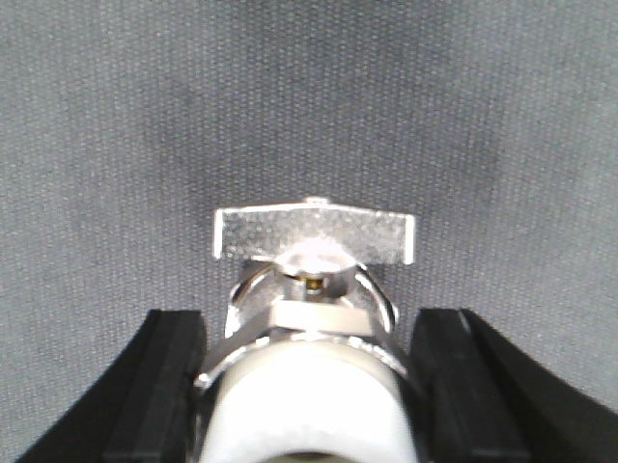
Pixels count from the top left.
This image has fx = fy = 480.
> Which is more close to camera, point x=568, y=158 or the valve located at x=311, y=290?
valve located at x=311, y=290
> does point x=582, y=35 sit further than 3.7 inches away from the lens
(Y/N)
Y
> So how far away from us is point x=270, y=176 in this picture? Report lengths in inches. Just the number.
6.6
